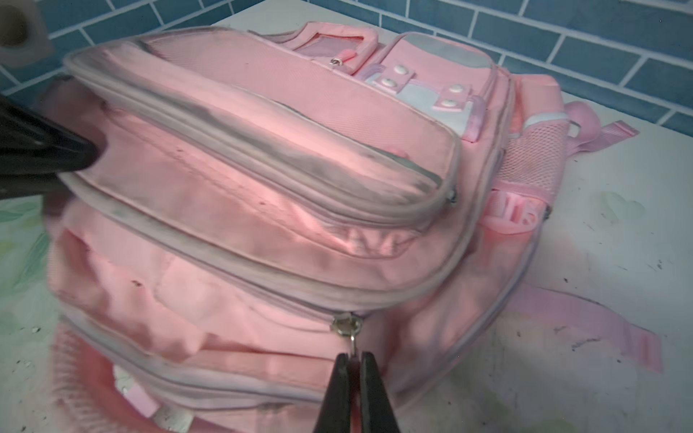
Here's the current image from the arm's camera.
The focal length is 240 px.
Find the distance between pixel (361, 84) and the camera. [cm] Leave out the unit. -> 19.0
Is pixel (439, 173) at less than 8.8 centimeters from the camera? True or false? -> False
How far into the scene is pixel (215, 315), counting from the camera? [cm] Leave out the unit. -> 10.7
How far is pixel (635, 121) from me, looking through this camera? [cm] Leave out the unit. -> 30.5
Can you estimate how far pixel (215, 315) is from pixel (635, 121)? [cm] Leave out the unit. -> 48.6
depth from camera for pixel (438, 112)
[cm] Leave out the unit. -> 19.5
